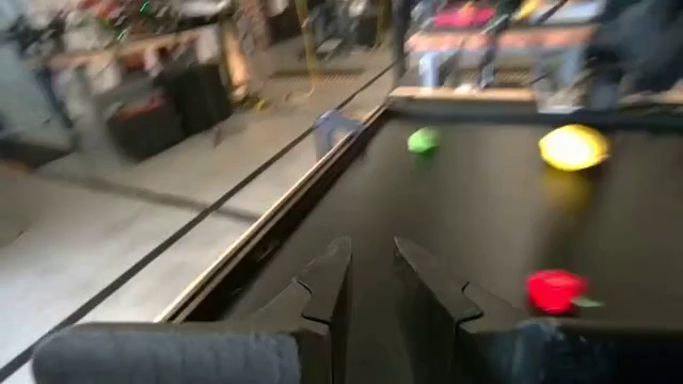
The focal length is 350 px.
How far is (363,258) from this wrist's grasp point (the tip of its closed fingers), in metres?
0.240

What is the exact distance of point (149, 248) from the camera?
5.963 feet

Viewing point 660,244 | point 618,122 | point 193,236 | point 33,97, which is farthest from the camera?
point 33,97

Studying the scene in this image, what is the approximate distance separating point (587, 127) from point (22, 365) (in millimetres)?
1908

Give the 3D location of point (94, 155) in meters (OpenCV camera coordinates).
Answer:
(-2.260, -0.361, 3.104)

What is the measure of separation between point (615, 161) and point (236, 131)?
10.199 ft

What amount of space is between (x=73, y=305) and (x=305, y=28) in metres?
4.454

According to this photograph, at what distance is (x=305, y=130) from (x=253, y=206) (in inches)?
45.71

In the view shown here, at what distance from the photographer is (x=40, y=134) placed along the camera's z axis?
3.438 metres

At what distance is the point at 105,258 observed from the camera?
5.826 feet

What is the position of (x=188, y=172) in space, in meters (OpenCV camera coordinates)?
(-1.155, -0.169, 2.563)

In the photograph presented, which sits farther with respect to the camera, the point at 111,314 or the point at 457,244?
the point at 111,314

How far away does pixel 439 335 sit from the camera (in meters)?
0.066

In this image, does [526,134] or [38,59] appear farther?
[38,59]

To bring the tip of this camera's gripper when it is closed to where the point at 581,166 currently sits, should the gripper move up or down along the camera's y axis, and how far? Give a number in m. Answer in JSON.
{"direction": "up", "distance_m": 0.055}

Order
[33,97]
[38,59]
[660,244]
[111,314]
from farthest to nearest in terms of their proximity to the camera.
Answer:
[33,97] → [38,59] → [111,314] → [660,244]

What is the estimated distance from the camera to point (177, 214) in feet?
6.760

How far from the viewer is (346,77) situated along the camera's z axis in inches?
169.95

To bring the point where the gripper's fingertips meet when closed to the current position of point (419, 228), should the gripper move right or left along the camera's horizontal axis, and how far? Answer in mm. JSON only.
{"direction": "right", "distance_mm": 73}

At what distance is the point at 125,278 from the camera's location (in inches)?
64.14

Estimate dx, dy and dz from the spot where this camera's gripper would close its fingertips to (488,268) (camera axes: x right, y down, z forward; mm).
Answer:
(123, 48, 207)

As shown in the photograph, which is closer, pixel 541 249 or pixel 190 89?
pixel 541 249

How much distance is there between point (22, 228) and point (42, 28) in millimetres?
1789

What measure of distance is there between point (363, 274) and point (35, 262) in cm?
223.0

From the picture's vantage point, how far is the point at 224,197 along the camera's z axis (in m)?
2.181

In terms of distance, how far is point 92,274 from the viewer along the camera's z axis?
1.678 m

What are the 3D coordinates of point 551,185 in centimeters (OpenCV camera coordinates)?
(25.6, -1.2, 42.4)
